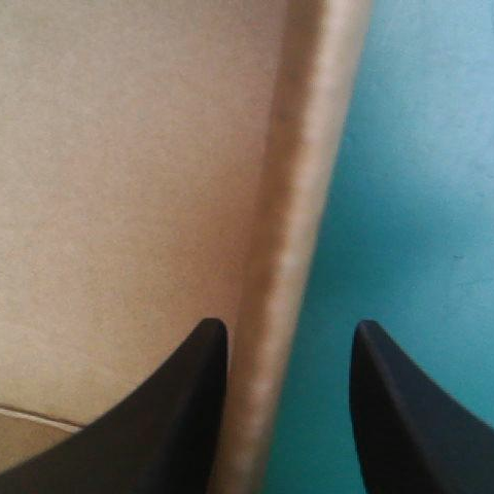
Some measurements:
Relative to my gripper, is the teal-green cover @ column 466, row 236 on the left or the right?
right
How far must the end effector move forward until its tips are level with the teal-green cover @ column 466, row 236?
1.3 in
